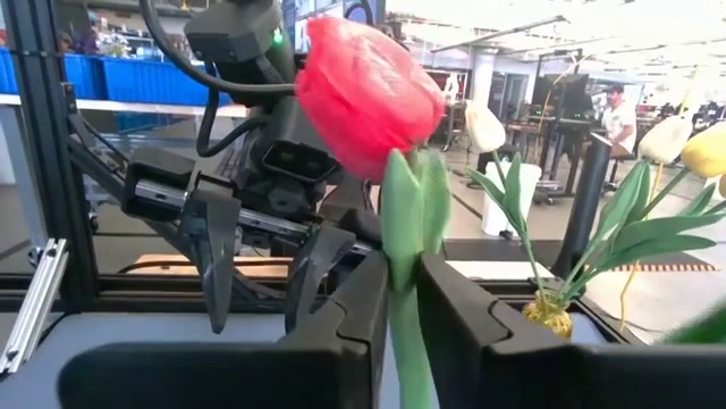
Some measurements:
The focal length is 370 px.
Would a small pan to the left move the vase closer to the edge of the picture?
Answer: yes
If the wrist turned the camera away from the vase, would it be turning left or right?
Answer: left
